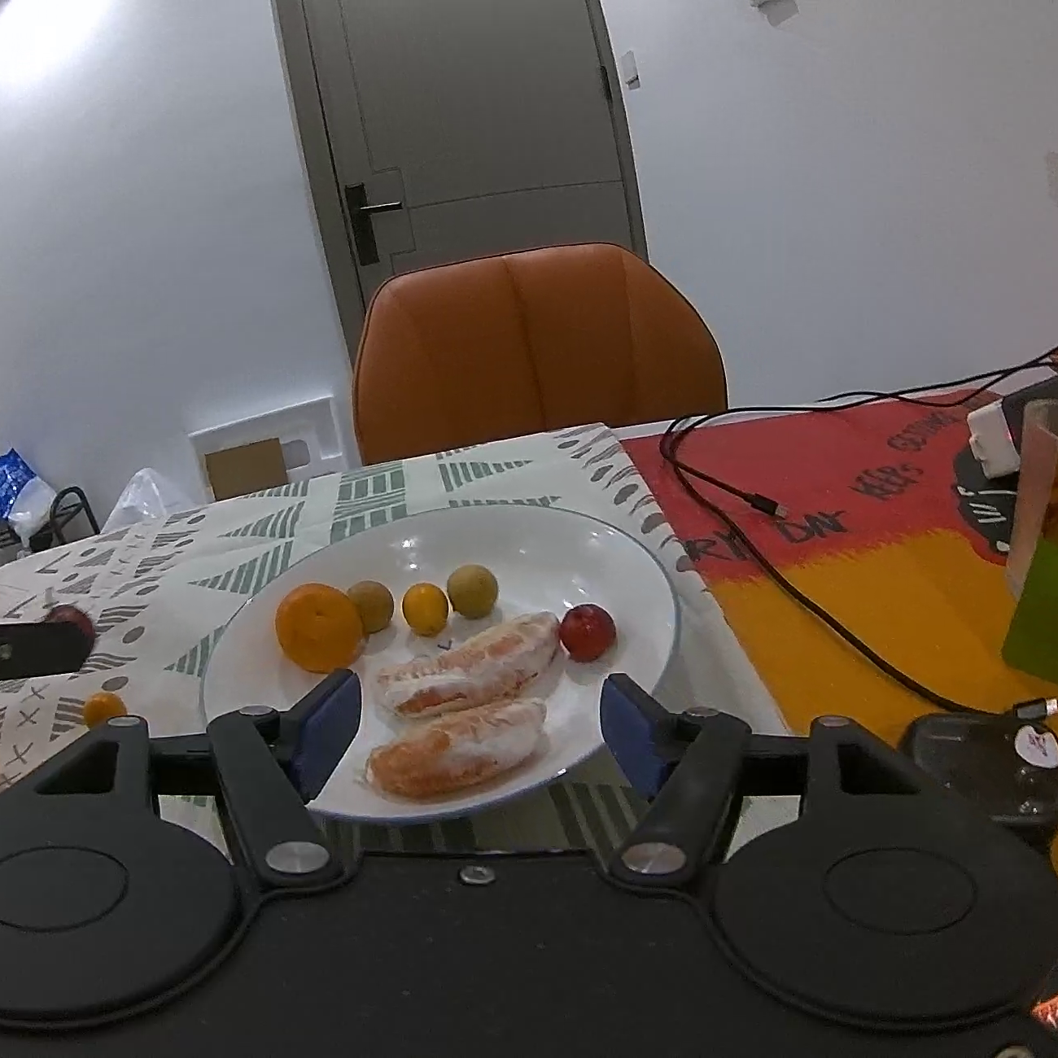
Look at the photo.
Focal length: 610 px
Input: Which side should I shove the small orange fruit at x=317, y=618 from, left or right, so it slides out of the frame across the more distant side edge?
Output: Left
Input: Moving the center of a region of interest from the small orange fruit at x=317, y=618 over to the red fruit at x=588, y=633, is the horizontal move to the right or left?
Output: Right
